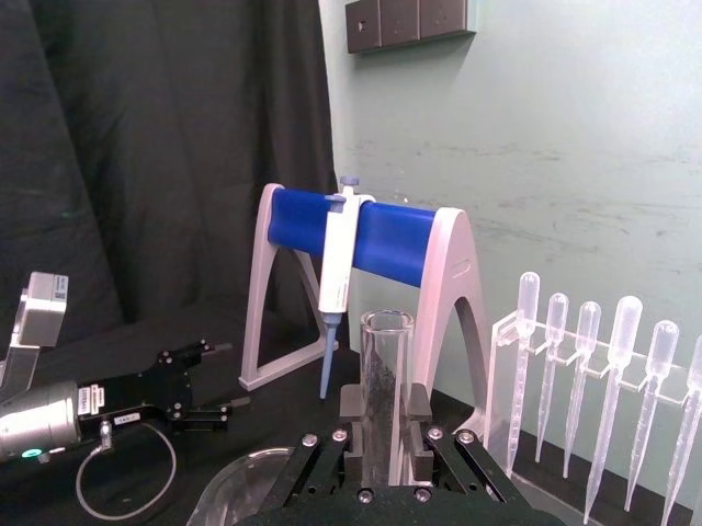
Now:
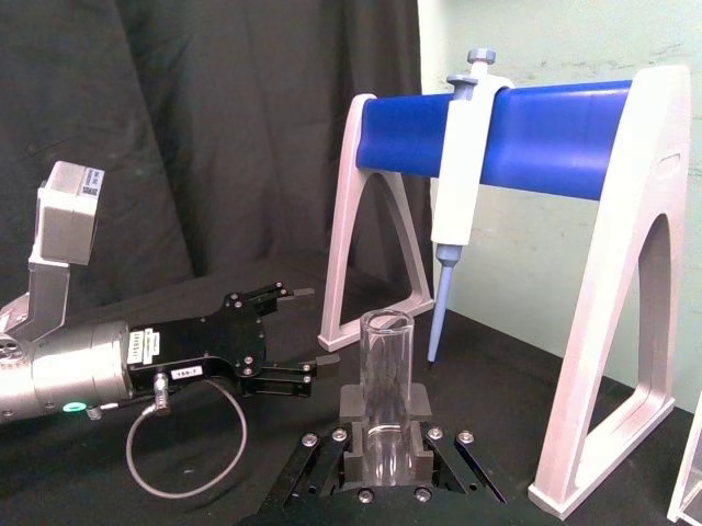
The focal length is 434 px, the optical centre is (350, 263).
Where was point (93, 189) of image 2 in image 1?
[62, 293]
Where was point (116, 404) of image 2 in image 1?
[63, 449]
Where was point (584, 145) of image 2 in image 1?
[412, 250]
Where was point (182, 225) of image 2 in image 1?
[114, 277]
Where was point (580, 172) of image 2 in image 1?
[411, 268]
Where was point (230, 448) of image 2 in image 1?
[161, 478]
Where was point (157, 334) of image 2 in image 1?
[102, 389]
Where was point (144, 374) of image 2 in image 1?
[91, 422]
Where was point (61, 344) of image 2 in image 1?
[23, 403]
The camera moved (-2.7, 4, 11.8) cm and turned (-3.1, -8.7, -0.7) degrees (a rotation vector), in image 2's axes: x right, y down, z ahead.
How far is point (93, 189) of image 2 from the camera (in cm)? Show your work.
Match in image 1: (62, 293)
Lens distortion: small
Corrected for the turn = (62, 293) rotated by (3.1, 8.7, 0.7) degrees = (149, 265)
Shift in y = 265 − 189 = 76 px
Pixels from centre = 265 − 263 = 2 px
Depth = (focal length × move down − pixels from centre × move ahead) ÷ shift = (434 × 4 − 2 × 11.8) ÷ 76 = (1736 − 23.6) ÷ 76 = 1712.4 ÷ 76 = 22.5 cm
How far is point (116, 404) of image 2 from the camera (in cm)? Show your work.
Match in image 1: (63, 449)
Lens distortion: small
Corrected for the turn = (63, 449) rotated by (3.1, 8.7, 0.7) degrees = (152, 405)
Shift in x = 152 − 116 = 36 px
Pixels from centre = 152 − 350 = -198 px
Depth = (focal length × move right − pixels from centre × move ahead) ÷ shift = (434 × (-2.7) − (-198) × 11.8) ÷ 36 = (-1171.8 − (-2336.4)) ÷ 36 = 1164.6 ÷ 36 = 32.3 cm
